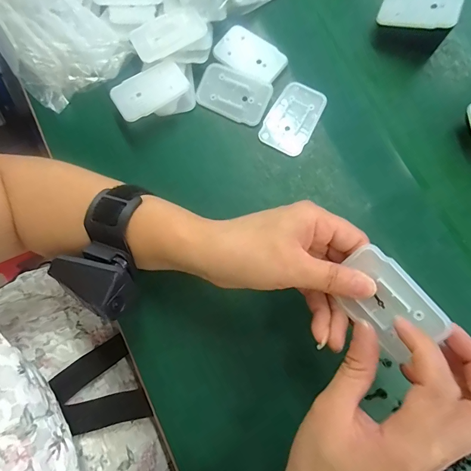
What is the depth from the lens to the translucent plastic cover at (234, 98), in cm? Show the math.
Edges: (199, 83), (266, 109)
Physical size parallel to the image plane ~ 6.8 cm
Apparent size = sqrt((266 - 199)**2 + (109 - 83)**2) = 72 px
Focal length ~ 340 px
Depth = focal length * physical size / apparent size = 340 * 6.8 / 72 = 32.1 cm
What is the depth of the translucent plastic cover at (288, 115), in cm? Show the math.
Edges: (307, 86), (276, 150)
Physical size parallel to the image plane ~ 6.7 cm
Apparent size = sqrt((307 - 276)**2 + (150 - 86)**2) = 71 px
Depth = focal length * physical size / apparent size = 340 * 6.7 / 71 = 32.1 cm
